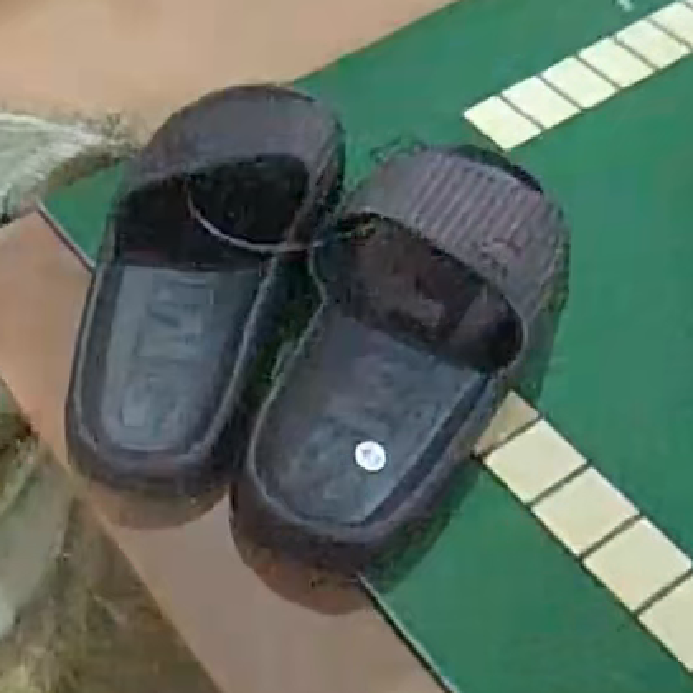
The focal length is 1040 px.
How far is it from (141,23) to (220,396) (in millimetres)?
367

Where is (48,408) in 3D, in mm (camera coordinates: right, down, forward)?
(-146, 30, 493)

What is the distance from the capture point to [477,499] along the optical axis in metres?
0.47

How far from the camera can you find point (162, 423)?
0.47 m

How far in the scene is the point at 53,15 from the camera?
710 mm

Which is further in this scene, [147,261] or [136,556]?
[147,261]

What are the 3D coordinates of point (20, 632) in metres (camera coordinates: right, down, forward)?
(-0.186, 0.164, 0.566)

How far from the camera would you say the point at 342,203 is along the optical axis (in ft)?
1.65

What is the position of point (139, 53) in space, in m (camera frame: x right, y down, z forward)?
(-0.146, -0.202, 0.724)

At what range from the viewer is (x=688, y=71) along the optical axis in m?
0.69

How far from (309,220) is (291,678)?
208 mm

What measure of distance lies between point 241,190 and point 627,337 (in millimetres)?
245

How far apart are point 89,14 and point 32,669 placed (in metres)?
0.44

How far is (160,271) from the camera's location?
19.87 inches

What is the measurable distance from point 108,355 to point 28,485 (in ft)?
0.43

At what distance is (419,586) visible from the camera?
1.470ft

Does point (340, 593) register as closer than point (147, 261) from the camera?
Yes

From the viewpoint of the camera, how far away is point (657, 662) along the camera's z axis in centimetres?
44.0

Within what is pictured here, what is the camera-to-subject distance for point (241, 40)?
0.78 metres

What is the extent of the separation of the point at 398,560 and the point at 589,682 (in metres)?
0.09
